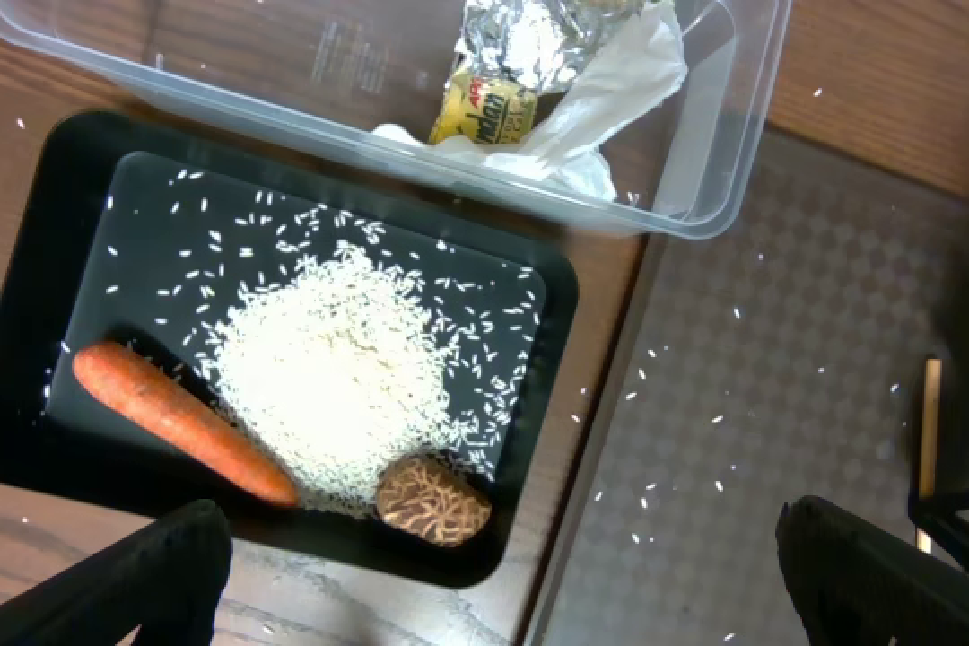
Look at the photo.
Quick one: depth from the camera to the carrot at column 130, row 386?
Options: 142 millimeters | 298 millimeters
298 millimeters

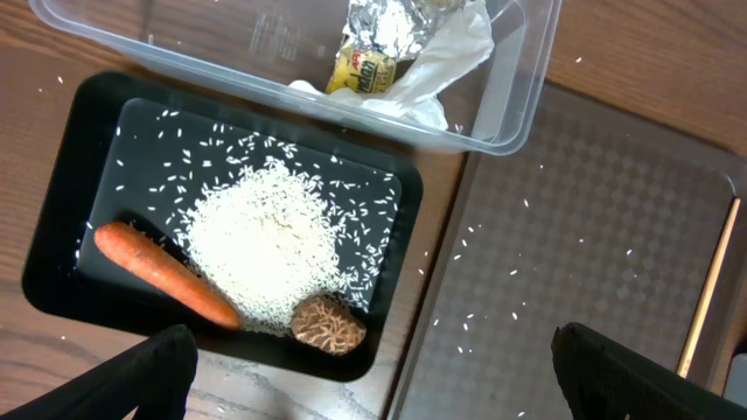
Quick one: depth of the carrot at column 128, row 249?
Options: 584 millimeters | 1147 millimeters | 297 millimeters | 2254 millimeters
297 millimeters

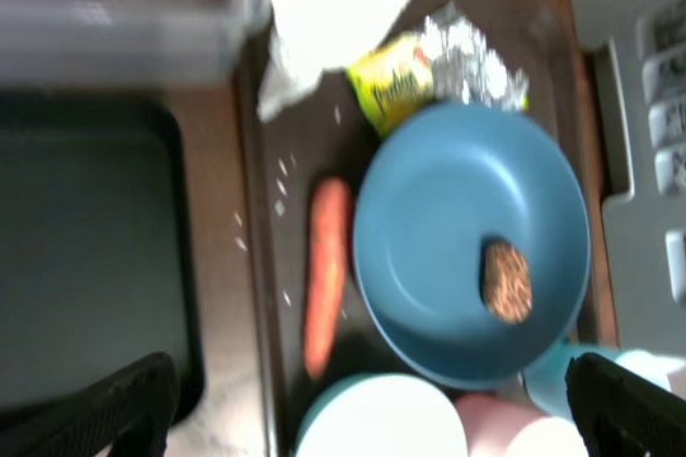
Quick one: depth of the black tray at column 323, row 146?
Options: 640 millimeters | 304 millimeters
304 millimeters

